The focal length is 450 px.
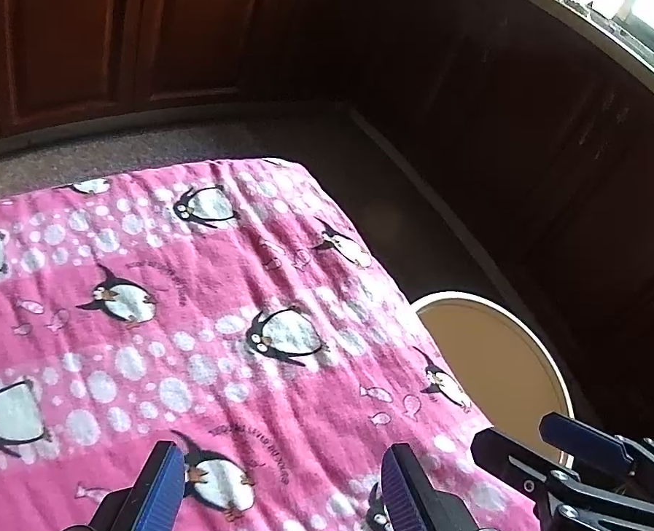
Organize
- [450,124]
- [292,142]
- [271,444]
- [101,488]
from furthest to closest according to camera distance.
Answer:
[292,142]
[450,124]
[271,444]
[101,488]

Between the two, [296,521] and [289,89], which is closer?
[296,521]

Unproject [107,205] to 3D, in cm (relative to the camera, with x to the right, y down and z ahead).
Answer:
(-17.8, -5.5, 33.8)

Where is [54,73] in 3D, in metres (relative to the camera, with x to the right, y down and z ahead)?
(-0.696, -0.554, 0.966)

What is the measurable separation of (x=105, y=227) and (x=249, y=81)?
3.912 feet

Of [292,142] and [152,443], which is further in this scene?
[292,142]

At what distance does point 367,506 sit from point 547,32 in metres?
1.18

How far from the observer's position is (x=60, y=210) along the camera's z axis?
1.055ft

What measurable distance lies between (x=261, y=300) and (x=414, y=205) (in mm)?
1180

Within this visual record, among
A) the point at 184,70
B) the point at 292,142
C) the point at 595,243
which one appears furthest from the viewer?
the point at 292,142

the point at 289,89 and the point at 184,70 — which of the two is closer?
the point at 184,70

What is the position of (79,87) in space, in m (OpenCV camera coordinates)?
(-0.658, -0.529, 1.047)

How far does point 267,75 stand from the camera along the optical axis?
1386 millimetres

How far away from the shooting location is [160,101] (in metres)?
1.25

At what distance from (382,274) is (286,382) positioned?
0.14 m

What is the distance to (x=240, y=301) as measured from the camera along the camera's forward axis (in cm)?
31.7

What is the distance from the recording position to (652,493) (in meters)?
0.16

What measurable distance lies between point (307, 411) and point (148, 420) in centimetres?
10.0

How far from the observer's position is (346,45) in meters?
1.43

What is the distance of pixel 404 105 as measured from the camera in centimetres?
144.6

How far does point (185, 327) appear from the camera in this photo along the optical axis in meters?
0.29

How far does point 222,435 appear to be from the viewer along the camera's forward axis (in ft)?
0.81

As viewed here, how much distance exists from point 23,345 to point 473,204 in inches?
50.10
